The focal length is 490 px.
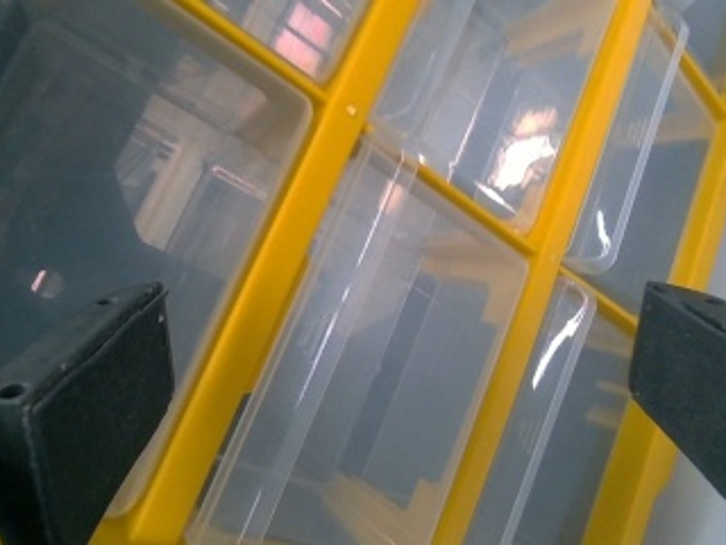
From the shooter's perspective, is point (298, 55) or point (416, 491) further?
point (416, 491)

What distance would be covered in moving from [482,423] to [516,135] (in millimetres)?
104

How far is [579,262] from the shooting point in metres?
0.19

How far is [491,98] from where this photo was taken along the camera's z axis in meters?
0.18

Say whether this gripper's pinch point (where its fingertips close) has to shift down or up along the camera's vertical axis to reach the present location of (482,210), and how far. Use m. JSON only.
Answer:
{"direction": "up", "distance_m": 0.028}

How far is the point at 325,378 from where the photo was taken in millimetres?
136

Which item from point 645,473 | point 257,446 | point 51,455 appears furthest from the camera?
point 645,473

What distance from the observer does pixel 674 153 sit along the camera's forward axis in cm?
23.7

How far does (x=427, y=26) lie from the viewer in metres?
0.15

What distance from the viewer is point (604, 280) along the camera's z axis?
209 mm

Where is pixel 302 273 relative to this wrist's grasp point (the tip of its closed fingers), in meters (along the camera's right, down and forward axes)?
(-0.022, -0.007, 0.020)

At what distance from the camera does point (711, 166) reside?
24.6 cm

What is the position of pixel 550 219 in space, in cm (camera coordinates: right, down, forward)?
(6.9, -2.0, 18.5)

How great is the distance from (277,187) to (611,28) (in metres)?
0.16

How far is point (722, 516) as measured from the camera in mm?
207

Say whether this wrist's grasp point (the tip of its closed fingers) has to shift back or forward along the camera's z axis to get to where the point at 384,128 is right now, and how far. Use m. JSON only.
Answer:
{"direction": "forward", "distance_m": 0.030}

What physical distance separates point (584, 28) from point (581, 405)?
0.506ft

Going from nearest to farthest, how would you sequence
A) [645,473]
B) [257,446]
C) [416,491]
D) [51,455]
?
[51,455] < [257,446] < [416,491] < [645,473]

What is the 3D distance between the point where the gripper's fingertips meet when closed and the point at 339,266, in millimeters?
30

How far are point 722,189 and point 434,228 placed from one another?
172mm

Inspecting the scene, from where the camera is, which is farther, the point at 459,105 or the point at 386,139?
the point at 459,105

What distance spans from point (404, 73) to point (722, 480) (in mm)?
122

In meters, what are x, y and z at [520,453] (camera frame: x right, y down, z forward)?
(0.056, 0.064, 0.175)

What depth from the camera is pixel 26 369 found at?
0.06 metres

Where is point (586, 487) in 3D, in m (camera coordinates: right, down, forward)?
(0.098, 0.094, 0.219)

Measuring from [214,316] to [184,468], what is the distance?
38 mm
